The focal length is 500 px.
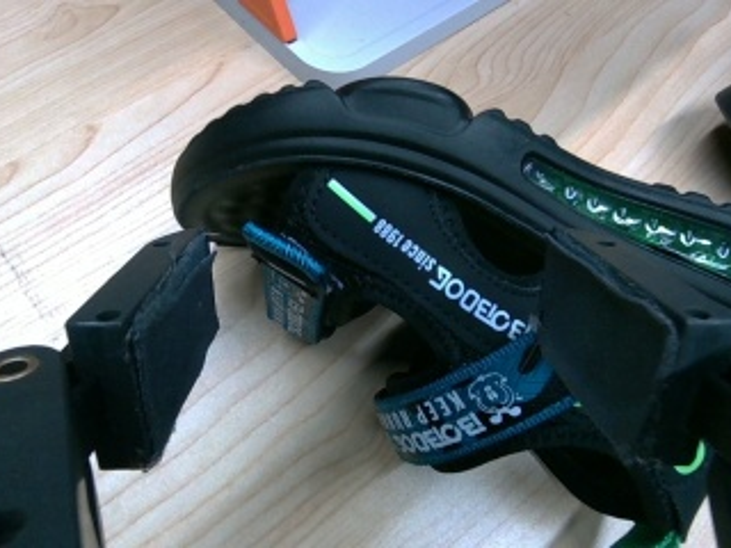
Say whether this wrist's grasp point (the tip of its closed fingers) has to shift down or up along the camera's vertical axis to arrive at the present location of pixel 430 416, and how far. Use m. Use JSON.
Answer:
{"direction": "down", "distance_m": 0.039}

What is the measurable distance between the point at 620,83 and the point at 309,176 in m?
0.21

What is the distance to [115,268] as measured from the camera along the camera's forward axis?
0.586 ft

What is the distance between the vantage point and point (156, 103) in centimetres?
21.4

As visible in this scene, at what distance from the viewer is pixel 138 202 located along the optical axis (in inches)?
7.54

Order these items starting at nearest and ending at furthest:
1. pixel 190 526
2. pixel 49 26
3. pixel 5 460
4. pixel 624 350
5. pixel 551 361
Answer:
pixel 5 460
pixel 624 350
pixel 551 361
pixel 190 526
pixel 49 26

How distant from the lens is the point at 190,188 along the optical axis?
13.5 cm

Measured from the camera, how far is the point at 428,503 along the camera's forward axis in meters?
0.16

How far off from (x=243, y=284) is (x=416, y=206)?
89 millimetres

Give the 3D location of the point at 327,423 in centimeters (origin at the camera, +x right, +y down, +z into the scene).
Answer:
(-1.3, 5.0, 16.4)

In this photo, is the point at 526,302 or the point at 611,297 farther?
the point at 526,302

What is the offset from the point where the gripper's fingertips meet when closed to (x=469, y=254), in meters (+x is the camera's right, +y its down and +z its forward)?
(0.024, 0.000, 0.011)

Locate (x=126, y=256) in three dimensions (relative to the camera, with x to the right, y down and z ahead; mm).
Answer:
(-89, -6, 181)

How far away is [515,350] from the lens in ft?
0.36

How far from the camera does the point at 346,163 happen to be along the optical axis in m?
0.12

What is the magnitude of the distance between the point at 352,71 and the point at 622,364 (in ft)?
0.61

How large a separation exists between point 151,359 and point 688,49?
0.31m

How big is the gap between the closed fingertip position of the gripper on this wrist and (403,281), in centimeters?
1.3

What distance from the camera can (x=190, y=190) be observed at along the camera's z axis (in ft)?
0.45

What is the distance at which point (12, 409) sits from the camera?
0.06m

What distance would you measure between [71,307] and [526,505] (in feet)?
0.55

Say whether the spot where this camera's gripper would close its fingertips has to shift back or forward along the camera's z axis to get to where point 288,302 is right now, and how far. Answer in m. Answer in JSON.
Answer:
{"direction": "forward", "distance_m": 0.028}

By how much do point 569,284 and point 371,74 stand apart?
17.3cm

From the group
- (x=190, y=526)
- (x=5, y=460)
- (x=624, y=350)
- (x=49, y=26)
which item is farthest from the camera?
(x=49, y=26)

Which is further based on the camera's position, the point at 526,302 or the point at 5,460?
the point at 526,302

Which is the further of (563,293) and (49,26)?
(49,26)

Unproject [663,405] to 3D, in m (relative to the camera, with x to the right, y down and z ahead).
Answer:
(0.043, 0.019, 0.072)
